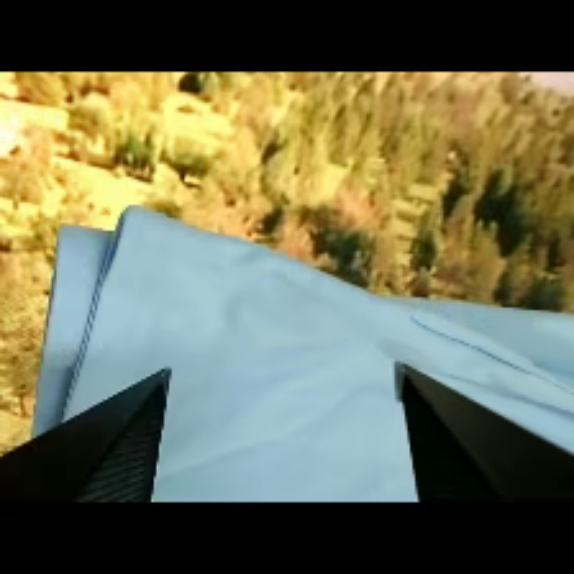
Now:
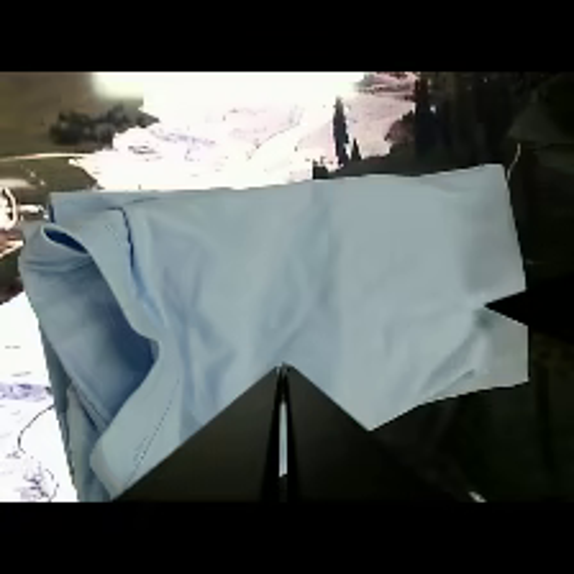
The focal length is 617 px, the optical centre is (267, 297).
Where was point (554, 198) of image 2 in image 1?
out of view
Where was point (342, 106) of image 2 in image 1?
out of view
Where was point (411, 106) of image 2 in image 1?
out of view
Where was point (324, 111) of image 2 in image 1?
out of view
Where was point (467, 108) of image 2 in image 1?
out of view
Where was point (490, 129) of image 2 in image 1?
out of view
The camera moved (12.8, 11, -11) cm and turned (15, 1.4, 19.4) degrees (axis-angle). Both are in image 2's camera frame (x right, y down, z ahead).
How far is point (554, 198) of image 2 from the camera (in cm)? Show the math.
Match in image 1: out of view, so can't triangulate
Depth by eye: about 49.6 cm
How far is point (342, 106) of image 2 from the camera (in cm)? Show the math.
Match in image 1: out of view, so can't triangulate
Depth by eye: about 44.3 cm
